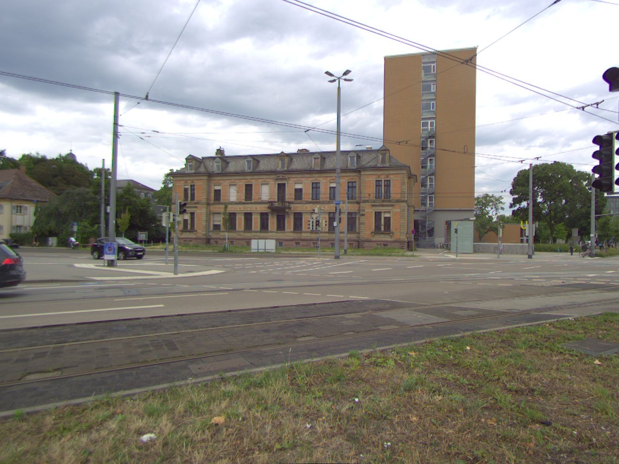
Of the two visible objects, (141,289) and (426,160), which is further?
(426,160)

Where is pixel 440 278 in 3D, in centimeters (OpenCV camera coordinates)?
(512, 176, 1469)

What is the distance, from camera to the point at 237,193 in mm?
57549

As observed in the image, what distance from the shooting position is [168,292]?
34.9 ft

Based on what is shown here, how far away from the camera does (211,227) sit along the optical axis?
59.1 metres

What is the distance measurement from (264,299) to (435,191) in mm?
71528

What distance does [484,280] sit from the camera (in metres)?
14.0

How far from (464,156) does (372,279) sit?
67.8 metres

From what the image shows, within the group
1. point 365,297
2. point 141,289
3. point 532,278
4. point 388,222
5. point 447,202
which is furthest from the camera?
point 447,202

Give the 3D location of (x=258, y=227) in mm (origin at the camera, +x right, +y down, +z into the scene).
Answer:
(-7514, -660, 56706)

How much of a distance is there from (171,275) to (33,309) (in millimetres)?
7860

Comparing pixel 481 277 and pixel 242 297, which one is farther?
pixel 481 277

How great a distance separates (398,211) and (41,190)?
6216 cm

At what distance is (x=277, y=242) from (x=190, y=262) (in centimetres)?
3203

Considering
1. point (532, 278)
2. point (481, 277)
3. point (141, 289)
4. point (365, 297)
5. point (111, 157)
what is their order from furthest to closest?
point (111, 157) > point (481, 277) > point (532, 278) > point (141, 289) > point (365, 297)

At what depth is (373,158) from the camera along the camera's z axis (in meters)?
52.0

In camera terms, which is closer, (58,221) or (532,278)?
(532,278)

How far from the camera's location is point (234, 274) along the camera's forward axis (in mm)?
16104

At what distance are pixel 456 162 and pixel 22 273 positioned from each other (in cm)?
7513

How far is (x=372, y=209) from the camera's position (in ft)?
168

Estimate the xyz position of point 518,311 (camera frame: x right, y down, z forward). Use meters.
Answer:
(4.52, 1.63, 8.03)

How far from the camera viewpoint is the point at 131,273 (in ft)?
52.1

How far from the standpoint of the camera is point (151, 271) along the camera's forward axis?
17.1m
